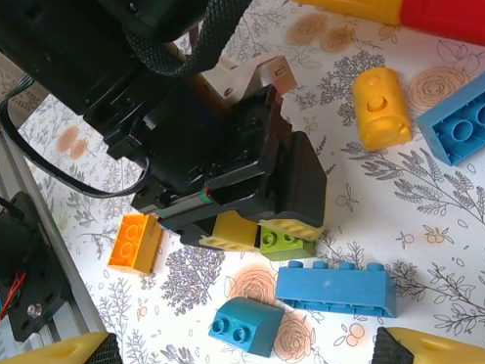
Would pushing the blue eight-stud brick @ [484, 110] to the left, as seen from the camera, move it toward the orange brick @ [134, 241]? yes
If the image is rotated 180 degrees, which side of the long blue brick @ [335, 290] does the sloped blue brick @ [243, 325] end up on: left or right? right
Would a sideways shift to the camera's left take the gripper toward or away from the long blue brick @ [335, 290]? away from
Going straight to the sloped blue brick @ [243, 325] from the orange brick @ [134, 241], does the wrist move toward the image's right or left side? right
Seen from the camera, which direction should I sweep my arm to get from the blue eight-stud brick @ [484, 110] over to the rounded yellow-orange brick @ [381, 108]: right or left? left
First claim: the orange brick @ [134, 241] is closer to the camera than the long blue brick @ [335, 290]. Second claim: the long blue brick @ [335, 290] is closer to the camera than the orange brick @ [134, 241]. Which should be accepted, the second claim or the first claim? the second claim
